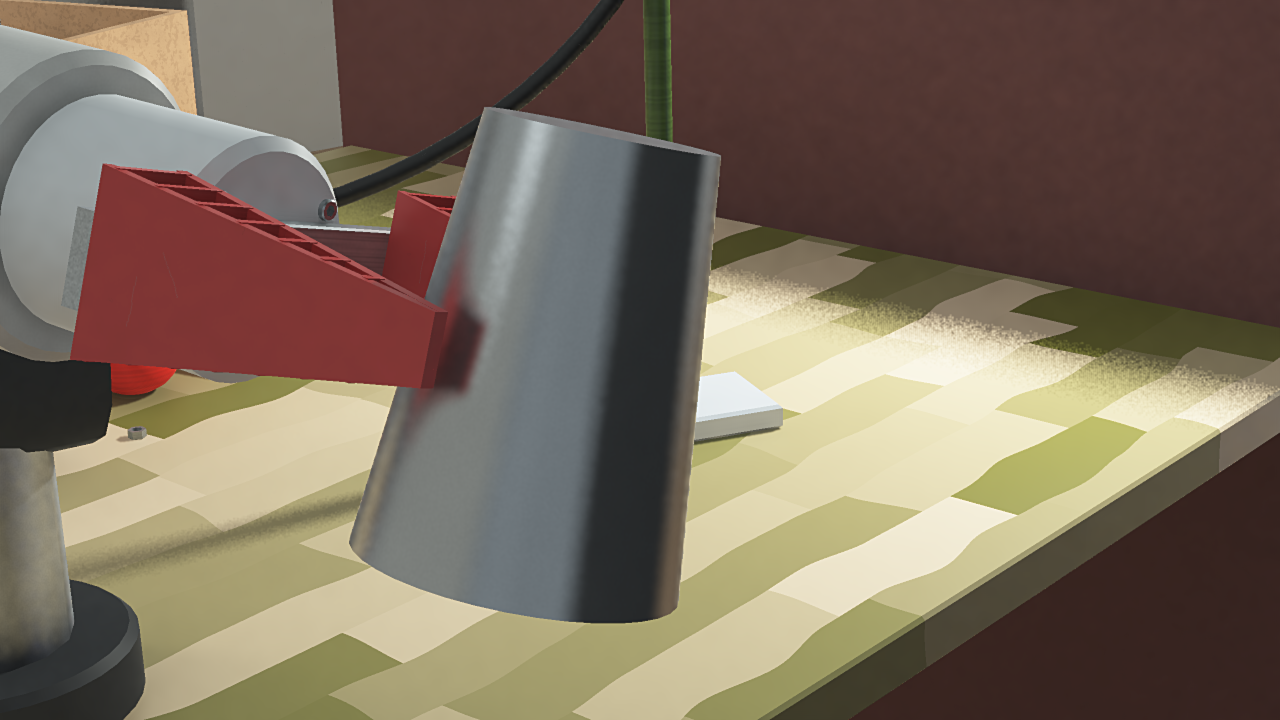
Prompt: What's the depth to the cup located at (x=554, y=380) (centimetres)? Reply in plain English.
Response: Somewhere near 37.9 cm.

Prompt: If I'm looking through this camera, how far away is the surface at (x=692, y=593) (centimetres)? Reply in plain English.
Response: Roughly 102.6 cm.

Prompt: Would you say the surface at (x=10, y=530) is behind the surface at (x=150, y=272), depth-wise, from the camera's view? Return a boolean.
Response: True

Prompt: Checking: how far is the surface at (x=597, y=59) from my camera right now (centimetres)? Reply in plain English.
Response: Roughly 173.5 cm from the viewpoint.

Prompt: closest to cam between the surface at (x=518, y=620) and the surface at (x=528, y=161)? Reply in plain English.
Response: The surface at (x=528, y=161), by the look of it.

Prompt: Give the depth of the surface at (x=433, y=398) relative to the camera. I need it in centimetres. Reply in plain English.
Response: Its depth is about 38.8 cm.

